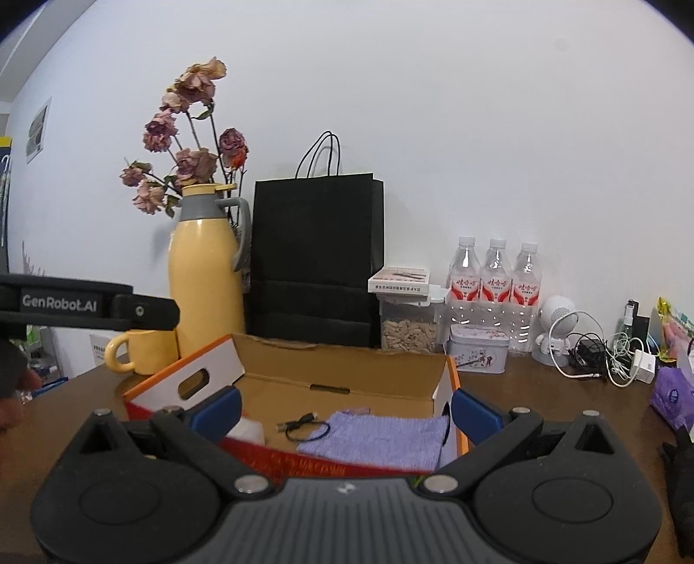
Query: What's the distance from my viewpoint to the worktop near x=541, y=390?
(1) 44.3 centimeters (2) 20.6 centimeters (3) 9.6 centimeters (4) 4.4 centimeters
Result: 1
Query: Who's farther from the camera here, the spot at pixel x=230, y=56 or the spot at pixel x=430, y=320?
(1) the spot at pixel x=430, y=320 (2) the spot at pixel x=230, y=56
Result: 2
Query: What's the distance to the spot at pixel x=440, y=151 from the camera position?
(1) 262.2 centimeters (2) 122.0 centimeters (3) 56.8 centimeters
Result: 3
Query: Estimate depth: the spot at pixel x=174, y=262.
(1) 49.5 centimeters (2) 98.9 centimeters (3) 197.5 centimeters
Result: 1
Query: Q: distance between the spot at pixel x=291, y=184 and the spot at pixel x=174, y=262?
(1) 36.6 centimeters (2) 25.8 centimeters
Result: 2
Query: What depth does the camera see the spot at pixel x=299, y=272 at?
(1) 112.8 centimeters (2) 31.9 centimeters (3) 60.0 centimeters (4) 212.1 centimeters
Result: 3
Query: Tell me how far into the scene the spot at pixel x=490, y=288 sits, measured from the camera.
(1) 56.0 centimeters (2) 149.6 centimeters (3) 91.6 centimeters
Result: 1
